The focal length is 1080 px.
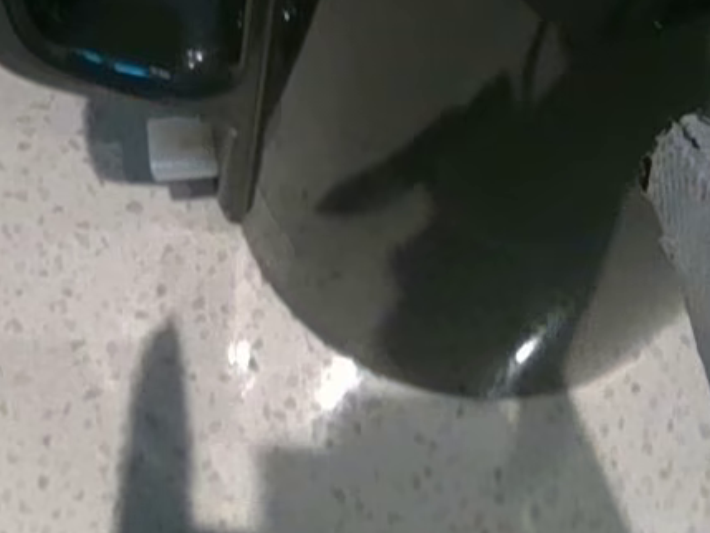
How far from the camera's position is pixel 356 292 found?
0.260 m

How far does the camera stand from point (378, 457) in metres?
0.292

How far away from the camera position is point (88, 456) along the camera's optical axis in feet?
0.919

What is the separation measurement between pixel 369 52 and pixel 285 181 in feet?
0.233

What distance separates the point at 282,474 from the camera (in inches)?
11.27

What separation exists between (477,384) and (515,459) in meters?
0.023

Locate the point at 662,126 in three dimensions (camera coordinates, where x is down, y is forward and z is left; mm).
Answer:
(-21, 169, -46)

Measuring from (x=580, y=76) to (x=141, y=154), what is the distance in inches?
7.24

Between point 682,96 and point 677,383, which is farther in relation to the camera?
point 677,383

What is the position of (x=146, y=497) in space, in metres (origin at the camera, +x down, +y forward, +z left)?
(0.060, 0.279, 0.055)

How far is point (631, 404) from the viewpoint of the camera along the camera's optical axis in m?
0.305

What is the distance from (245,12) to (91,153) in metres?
0.120

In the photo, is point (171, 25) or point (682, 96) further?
point (171, 25)

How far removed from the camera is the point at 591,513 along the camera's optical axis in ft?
0.959

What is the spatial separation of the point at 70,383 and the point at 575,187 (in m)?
0.157

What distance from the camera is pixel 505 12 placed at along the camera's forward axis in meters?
0.154

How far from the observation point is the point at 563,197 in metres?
0.193

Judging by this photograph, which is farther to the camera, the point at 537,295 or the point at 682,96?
the point at 537,295

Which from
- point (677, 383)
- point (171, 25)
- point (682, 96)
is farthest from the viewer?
point (677, 383)

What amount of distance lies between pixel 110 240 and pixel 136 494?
73mm

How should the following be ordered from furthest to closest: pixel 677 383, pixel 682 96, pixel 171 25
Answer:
pixel 677 383, pixel 171 25, pixel 682 96

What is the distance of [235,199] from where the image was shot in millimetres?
291

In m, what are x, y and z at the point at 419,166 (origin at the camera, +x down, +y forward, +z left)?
(-0.018, 0.199, -0.011)
